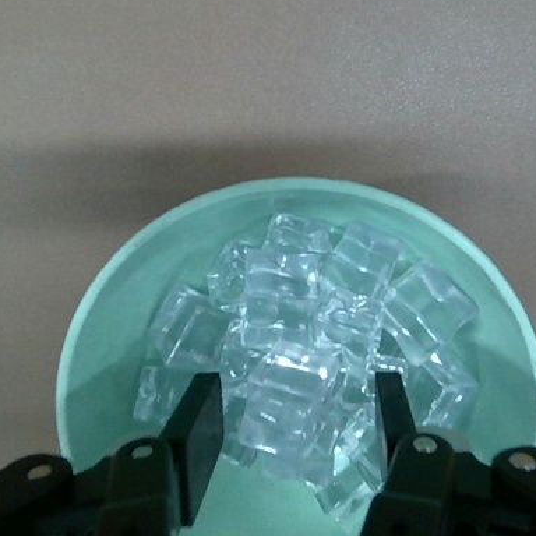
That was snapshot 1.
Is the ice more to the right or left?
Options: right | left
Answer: right
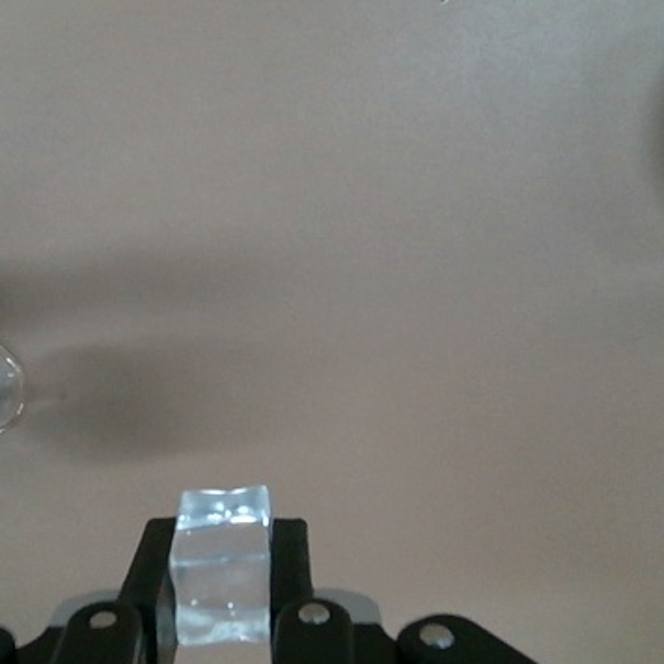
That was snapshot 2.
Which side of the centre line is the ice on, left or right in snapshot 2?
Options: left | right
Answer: left
